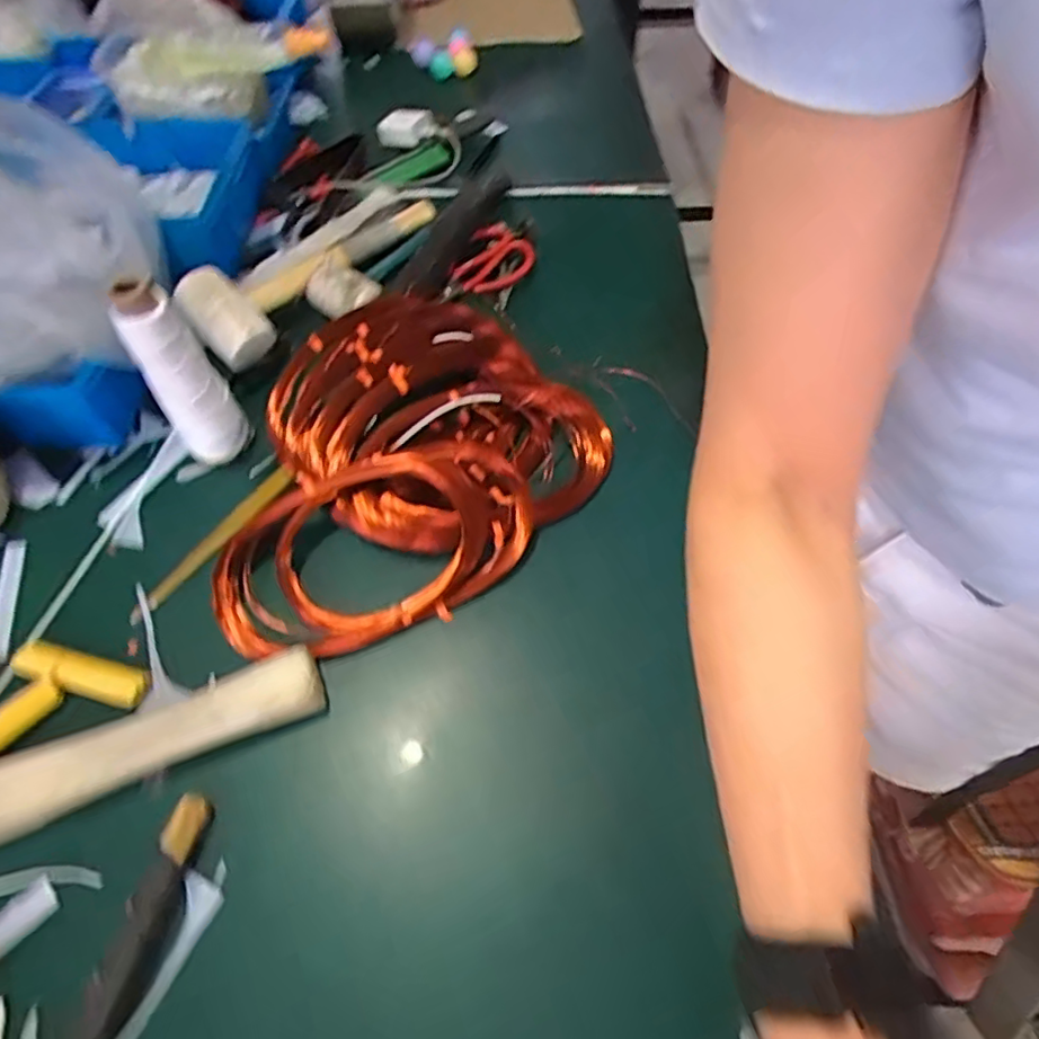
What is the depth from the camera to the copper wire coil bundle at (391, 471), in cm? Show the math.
Edge pixels: (269, 436), (612, 436)
Physical size parallel to the image plane ≈ 28.5 cm
Size in pixels = 612 - 269 = 343 px
Focal length ≈ 680 px
Distance = focal length * physical size / size in pixels = 680 * 28.5 / 343 = 56.5 cm
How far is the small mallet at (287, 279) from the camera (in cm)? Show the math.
Edge pixels: (202, 341), (389, 188)
Physical size parallel to the image plane ≈ 24.6 cm
Size in pixels = sqrt((389 - 202)^2 + (341 - 188)^2) = 242 px
Distance = focal length * physical size / size in pixels = 680 * 24.6 / 242 = 69.1 cm
